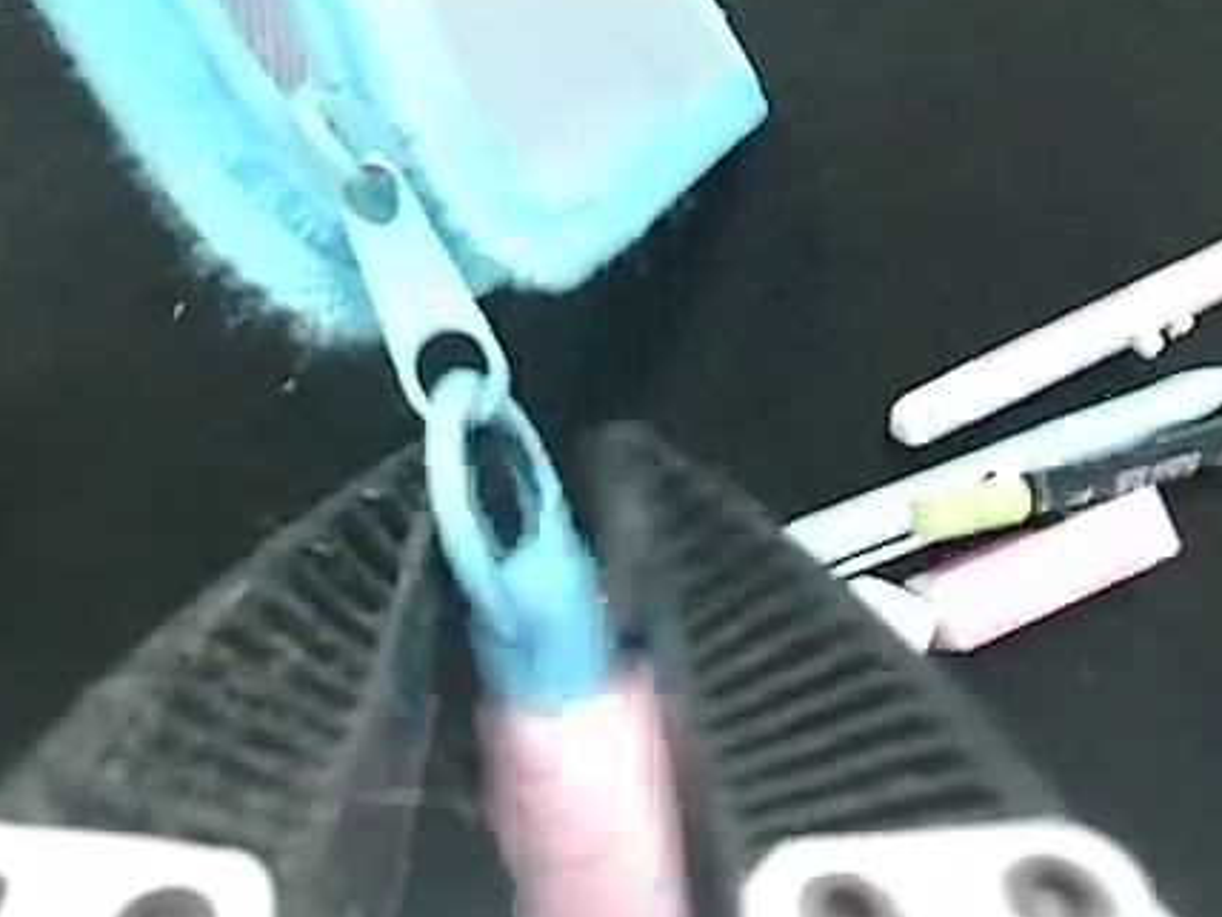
Width-wise, the pink eraser near column 1012, row 584 comes in at 17 millimeters.
Looking through the camera, the white pen near column 1157, row 309 is about 295 millimeters away.
